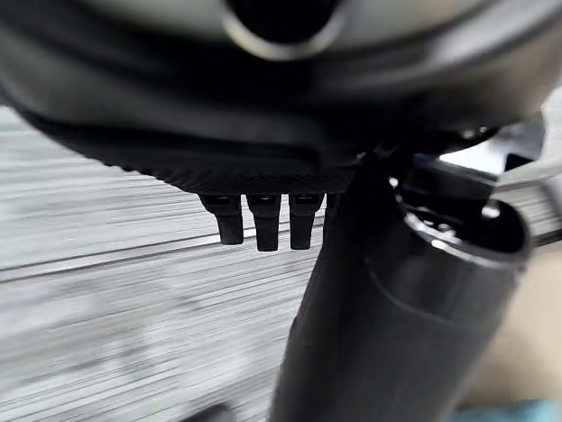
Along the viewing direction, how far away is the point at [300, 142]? 6.2 cm.
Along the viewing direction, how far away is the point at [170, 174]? 7.9 cm.
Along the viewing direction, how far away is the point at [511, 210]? 6.6 cm.
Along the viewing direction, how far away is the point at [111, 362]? 51.4 cm.
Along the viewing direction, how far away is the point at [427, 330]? 6.4 cm.
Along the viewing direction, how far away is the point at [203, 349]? 54.8 cm.
